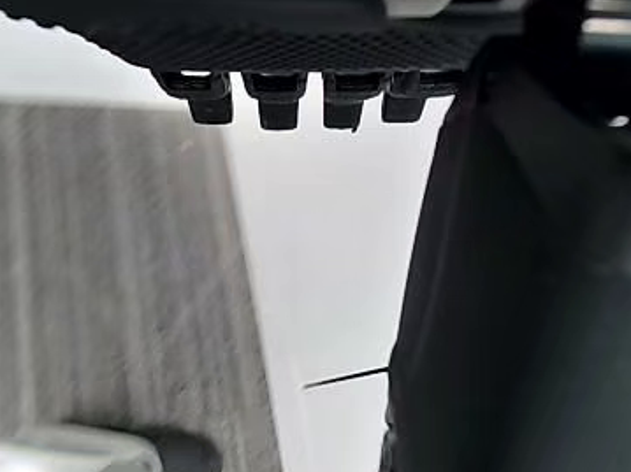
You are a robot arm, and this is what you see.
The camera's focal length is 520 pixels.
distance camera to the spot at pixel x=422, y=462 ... 62 millimetres.
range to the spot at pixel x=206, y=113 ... 137 millimetres.
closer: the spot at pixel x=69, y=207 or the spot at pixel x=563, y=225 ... The spot at pixel x=563, y=225.
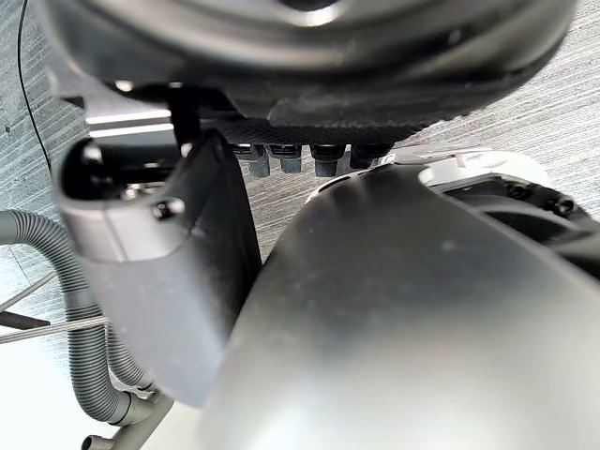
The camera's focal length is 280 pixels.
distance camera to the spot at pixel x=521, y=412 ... 43 millimetres.
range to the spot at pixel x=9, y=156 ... 840 millimetres.
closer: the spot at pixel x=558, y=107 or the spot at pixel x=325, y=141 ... The spot at pixel x=325, y=141.
